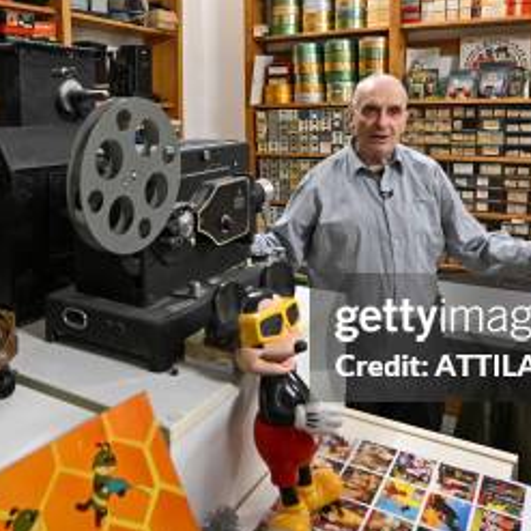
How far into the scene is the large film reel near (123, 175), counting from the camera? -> 110.1 cm
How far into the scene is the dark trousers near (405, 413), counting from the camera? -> 219.0 cm
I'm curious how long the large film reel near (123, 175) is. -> 23.9 cm
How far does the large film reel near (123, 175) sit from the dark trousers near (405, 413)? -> 148.6 cm
